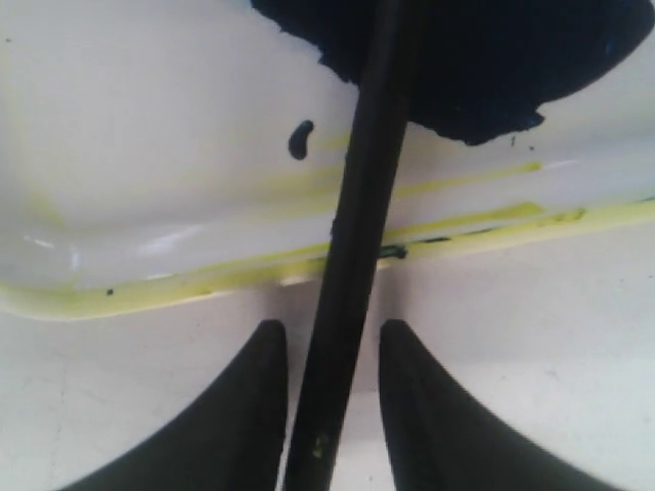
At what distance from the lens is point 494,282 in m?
0.13

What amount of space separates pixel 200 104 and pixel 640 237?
0.379 feet

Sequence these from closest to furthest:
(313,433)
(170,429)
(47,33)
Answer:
(170,429) < (313,433) < (47,33)

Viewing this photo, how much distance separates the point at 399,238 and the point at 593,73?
63 mm

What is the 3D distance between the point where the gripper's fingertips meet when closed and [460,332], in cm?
3.4

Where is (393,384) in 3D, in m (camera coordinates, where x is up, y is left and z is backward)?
(-0.032, -0.013, -0.099)

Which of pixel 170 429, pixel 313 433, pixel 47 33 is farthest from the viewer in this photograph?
pixel 47 33

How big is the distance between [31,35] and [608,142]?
0.14 metres

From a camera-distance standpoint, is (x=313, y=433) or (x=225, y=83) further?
(x=225, y=83)

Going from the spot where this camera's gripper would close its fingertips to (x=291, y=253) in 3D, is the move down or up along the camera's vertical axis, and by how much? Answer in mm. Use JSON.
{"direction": "up", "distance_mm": 24}

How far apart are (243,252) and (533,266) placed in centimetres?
7.3

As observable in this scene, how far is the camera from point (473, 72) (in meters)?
0.12

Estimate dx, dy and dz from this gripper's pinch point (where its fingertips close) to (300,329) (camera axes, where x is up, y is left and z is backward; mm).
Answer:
(4, 8, -8)

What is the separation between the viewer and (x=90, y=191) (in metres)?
0.12

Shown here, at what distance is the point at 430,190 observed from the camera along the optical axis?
0.13 metres

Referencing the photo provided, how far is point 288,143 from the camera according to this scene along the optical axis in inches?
4.91

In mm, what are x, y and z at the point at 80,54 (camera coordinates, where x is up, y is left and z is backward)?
(41, 60, -123)

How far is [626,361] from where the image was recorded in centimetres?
13.1

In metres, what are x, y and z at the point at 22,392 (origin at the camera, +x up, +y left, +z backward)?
(-0.043, 0.077, -0.128)

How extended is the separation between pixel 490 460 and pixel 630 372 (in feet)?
0.29

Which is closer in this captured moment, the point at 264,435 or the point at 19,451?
the point at 264,435

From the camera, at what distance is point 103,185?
12.5 cm

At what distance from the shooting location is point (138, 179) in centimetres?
12.5

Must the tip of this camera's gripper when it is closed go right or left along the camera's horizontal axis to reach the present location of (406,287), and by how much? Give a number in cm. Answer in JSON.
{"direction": "right", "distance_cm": 1.9}

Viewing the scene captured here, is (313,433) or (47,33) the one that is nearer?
(313,433)

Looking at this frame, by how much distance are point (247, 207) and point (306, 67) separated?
1.47 inches

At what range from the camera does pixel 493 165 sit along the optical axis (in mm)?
126
